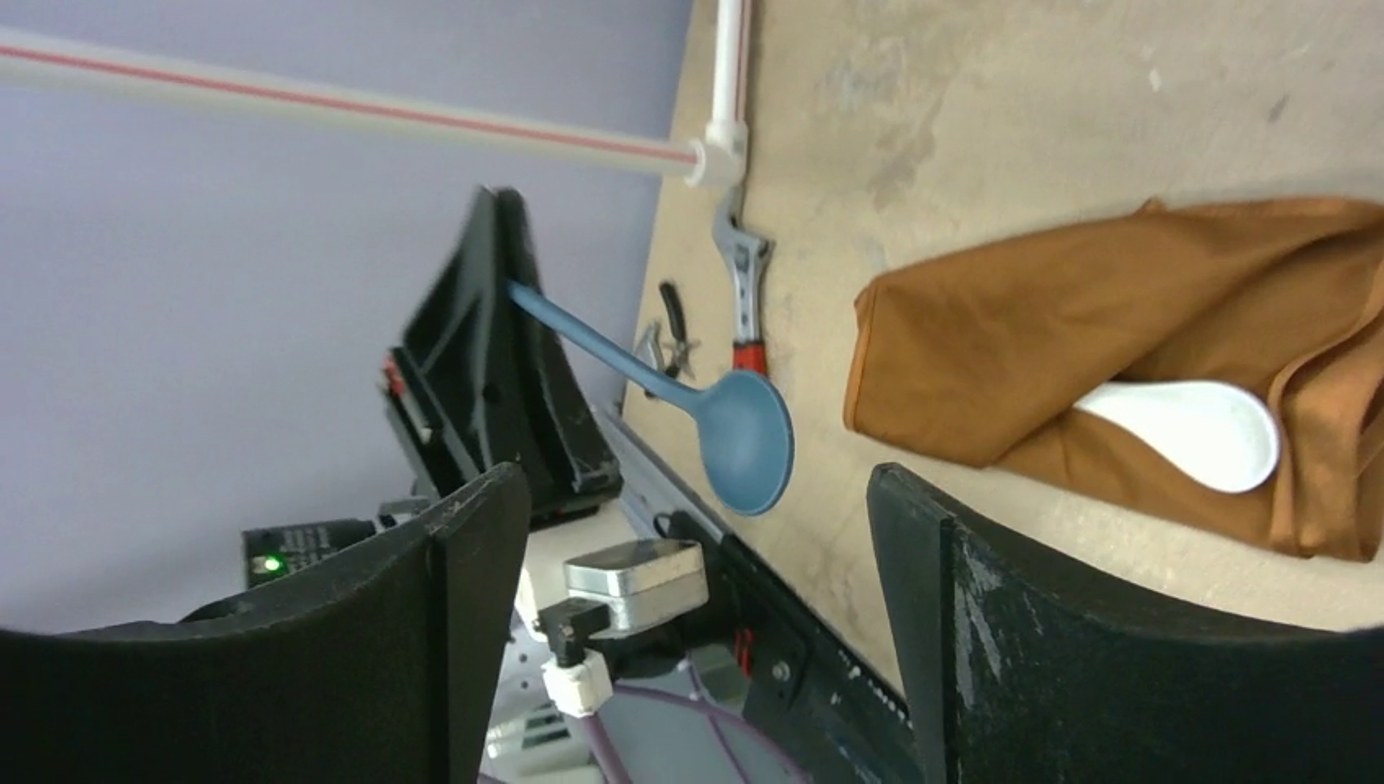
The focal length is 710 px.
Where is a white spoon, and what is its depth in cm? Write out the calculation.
Position in the image: (1203, 423)
Edges: (1163, 455), (1207, 381)
Size in pixels = √((1207 - 1163)² + (455 - 381)²) = 86 px
Physical size ≈ 3.7 cm
Depth = focal length × physical size / size in pixels = 710 × 3.7 / 86 = 30.5 cm
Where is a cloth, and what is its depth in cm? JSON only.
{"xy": [1223, 293], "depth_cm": 27.8}
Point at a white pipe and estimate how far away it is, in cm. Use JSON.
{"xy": [41, 61], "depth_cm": 31.1}
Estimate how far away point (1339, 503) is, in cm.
25.7
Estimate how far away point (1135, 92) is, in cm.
32.7
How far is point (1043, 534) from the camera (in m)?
0.376
